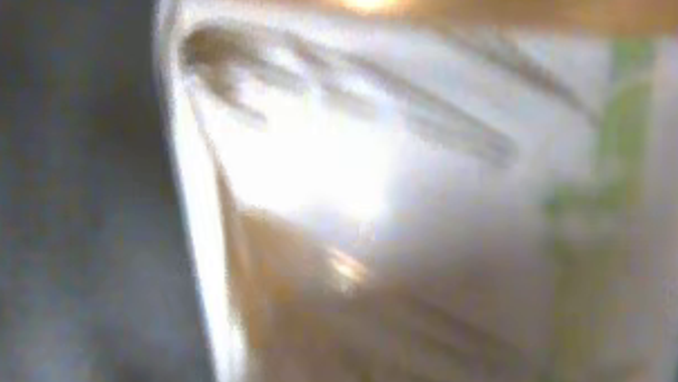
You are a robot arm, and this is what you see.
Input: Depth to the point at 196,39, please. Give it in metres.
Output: 0.099
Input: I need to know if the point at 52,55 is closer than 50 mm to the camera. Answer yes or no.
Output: no
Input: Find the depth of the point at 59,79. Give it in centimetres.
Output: 10.4
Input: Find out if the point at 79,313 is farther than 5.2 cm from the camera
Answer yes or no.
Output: yes
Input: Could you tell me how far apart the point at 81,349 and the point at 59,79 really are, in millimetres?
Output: 40
